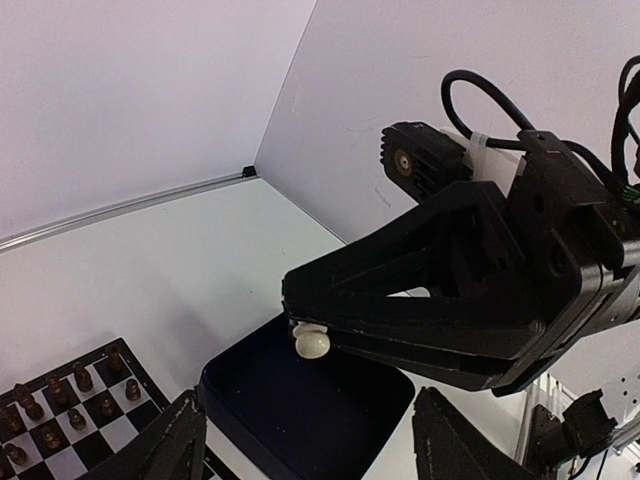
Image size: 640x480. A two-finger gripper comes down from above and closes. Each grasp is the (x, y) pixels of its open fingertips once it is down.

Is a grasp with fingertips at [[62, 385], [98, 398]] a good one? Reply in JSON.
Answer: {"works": false, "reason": "blocked"}

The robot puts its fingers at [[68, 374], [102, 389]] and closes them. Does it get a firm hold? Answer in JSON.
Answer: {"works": true}

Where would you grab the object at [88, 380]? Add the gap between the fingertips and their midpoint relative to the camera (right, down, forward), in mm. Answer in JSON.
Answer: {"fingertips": [[68, 372], [102, 391]], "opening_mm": 41, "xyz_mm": [-215, 141, 255]}

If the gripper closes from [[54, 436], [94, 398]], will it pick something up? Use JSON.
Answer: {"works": false, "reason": "blocked"}

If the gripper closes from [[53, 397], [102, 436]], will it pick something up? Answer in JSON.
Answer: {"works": false, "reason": "blocked"}

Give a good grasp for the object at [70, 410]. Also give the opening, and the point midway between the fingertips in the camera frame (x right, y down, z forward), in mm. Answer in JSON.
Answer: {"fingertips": [[62, 432], [92, 407]], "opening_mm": 40, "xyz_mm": [-212, 169, 228]}

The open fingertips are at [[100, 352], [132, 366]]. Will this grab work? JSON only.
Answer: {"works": true}

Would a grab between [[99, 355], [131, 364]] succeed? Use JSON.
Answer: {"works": true}

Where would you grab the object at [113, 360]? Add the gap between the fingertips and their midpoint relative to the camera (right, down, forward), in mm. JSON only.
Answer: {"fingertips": [[99, 356], [129, 367]], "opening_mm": 34, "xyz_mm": [-197, 128, 288]}

